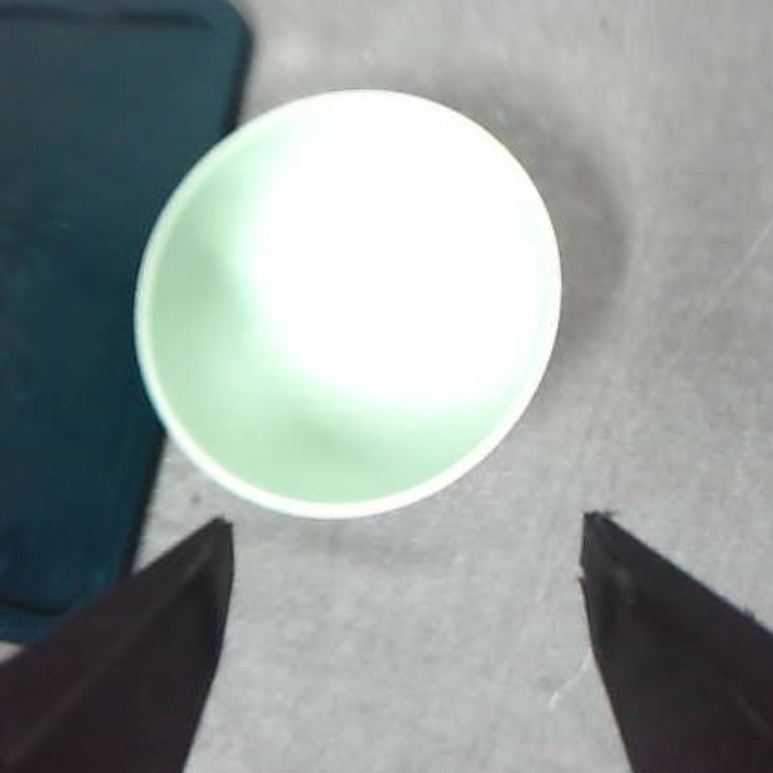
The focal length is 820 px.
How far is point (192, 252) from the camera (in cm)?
28.4
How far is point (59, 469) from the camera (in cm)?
32.0
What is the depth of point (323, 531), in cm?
29.8
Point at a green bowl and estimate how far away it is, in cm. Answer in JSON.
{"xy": [349, 283], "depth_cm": 31.6}
